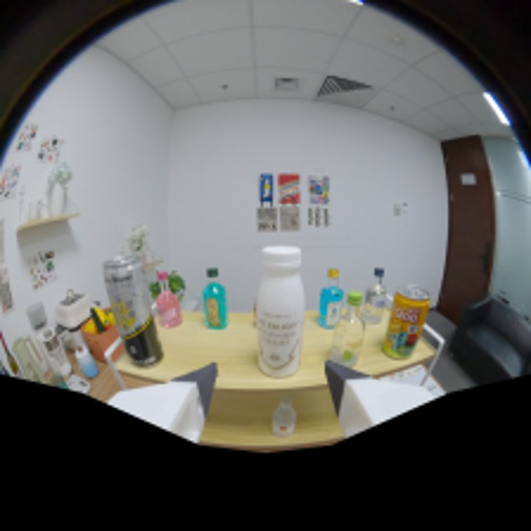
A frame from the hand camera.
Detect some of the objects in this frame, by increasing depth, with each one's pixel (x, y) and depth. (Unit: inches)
1. black and silver can: [124, 276], 7.4 in
2. white bottle: [280, 302], 7.8 in
3. yellow beverage can: [411, 304], 8.0 in
4. clear bottle green cap: [354, 297], 8.5 in
5. small clear plastic bottle: [349, 333], 8.6 in
6. white bottle: [283, 418], 10.1 in
7. small clear plastic bottle: [375, 297], 12.4 in
8. blue glass bottle: [333, 295], 12.4 in
9. blue glass bottle: [214, 295], 12.5 in
10. pink glass bottle: [167, 304], 12.7 in
11. green potted plant: [176, 283], 55.8 in

